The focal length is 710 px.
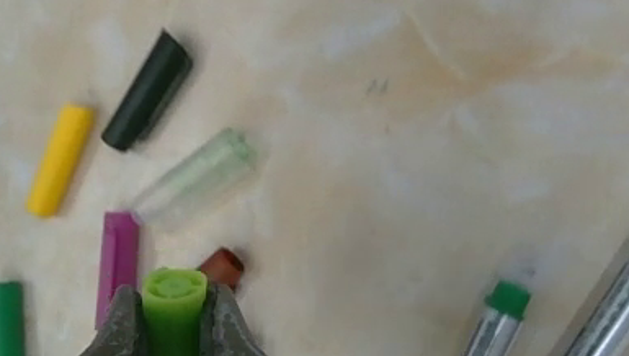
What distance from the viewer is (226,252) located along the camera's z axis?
0.216 m

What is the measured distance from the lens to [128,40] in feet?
0.790

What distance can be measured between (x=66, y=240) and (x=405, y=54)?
13.1cm

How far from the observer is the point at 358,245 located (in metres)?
0.211

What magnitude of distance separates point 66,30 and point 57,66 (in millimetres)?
13

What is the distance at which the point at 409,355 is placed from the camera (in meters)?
0.204

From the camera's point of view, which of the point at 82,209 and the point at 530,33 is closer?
the point at 530,33

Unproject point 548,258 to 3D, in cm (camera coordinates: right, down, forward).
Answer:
(6.0, 2.1, 19.6)

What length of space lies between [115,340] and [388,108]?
0.127 m

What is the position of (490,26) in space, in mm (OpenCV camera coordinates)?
(47, -41, 206)

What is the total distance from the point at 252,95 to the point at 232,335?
0.126 metres

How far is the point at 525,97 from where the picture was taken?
0.201 meters

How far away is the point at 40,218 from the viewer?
246mm

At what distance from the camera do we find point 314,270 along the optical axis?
0.703ft

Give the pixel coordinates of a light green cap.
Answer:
(173, 317)

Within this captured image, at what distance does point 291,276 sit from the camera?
0.216 m
